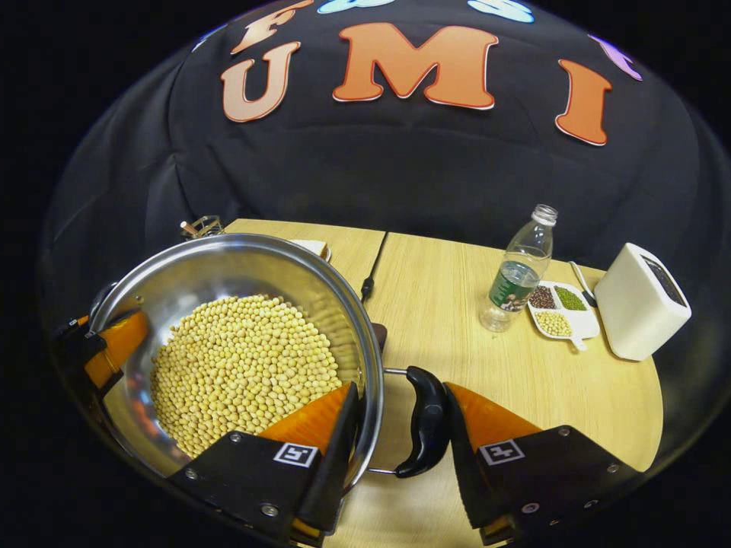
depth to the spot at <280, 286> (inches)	8.5
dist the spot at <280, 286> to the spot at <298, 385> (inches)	3.9
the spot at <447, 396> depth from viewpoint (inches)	4.4
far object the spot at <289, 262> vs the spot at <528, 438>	spot at <289, 262>
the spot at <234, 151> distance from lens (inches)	19.3
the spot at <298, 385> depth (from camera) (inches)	6.4
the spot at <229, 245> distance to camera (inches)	7.9
